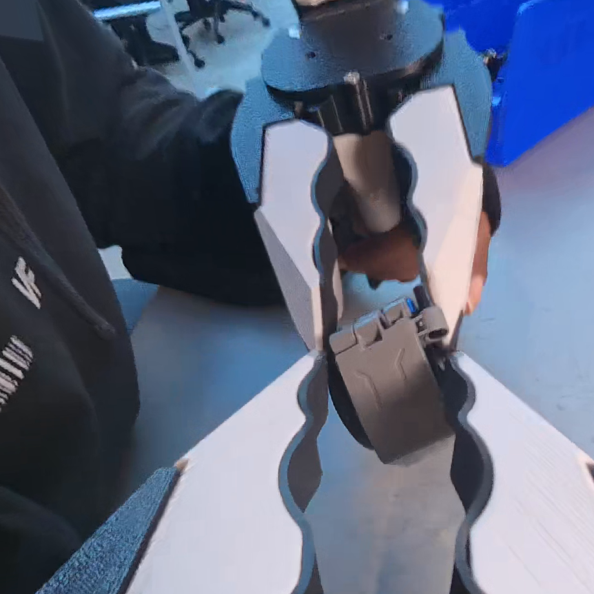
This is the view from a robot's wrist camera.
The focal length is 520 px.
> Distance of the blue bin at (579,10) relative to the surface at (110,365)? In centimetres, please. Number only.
39.2
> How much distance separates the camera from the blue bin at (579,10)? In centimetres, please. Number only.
38.8
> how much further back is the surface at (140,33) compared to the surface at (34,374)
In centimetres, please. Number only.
362.9
